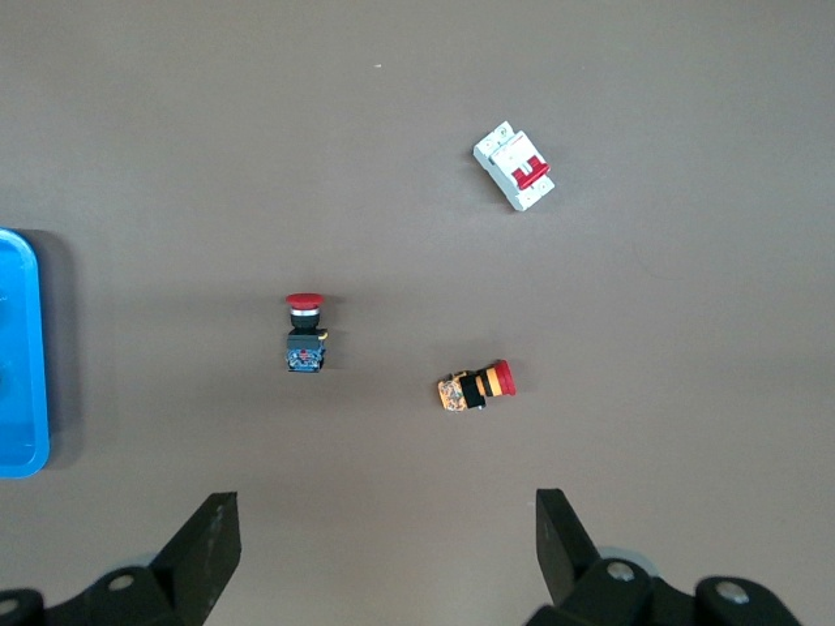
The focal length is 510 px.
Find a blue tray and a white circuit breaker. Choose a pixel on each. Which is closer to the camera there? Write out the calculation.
Blue tray: at (24, 424), depth ~ 54.9 cm
White circuit breaker: at (505, 153), depth ~ 44.7 cm
Depths: 44.7 < 54.9
Answer: white circuit breaker
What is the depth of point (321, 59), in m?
0.496
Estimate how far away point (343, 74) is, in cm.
49.8
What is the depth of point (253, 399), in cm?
54.9
